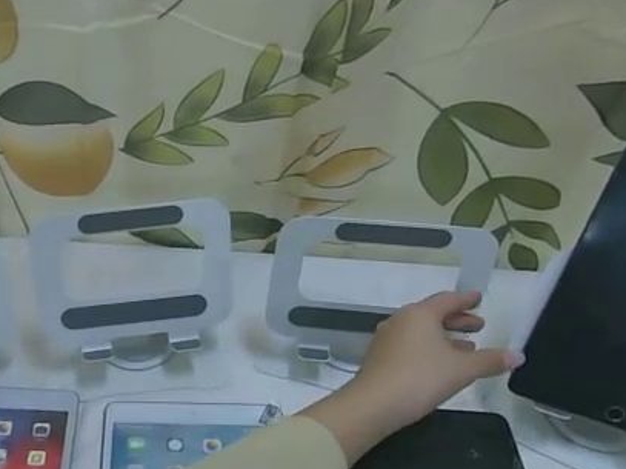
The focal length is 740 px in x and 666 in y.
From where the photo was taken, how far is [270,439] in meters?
0.371

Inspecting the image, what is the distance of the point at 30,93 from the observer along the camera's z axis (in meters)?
0.569

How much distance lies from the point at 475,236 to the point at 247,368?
204 millimetres

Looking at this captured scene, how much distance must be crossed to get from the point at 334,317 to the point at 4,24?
35.1 centimetres

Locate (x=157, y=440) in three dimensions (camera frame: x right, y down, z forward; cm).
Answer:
(-11.2, 16.9, 52.6)

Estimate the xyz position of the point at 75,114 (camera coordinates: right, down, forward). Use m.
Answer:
(-0.191, -0.110, 0.581)

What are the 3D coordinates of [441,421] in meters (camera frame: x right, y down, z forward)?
(0.091, 0.154, 0.585)

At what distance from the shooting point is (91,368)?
0.568m

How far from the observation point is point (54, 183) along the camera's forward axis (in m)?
0.635

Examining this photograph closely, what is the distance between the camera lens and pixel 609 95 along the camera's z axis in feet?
2.011

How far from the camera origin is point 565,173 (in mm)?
669

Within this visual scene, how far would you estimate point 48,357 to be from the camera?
55.8 centimetres

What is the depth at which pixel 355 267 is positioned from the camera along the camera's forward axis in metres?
0.721

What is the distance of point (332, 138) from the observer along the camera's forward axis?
61.0 cm
